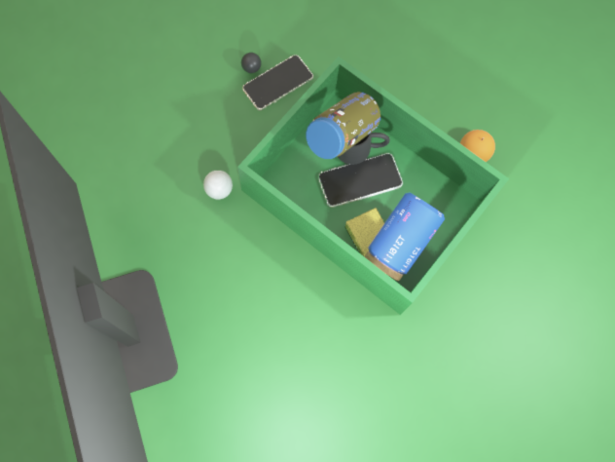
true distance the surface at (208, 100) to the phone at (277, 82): 0.15 m
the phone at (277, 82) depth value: 1.38 m
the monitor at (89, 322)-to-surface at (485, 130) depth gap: 0.43 m
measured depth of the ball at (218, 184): 1.25 m
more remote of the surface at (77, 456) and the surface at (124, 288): the surface at (124, 288)
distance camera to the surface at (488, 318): 1.25 m
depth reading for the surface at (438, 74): 1.41 m
